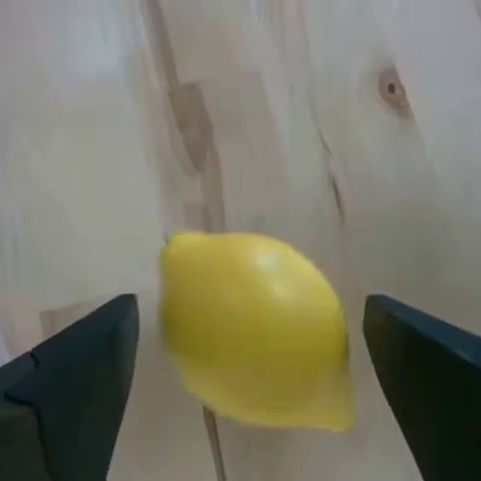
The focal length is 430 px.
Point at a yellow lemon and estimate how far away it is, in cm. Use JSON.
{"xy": [258, 332], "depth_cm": 9.0}
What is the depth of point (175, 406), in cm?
12.8
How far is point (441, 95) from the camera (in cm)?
14.1
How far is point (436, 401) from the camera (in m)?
0.079
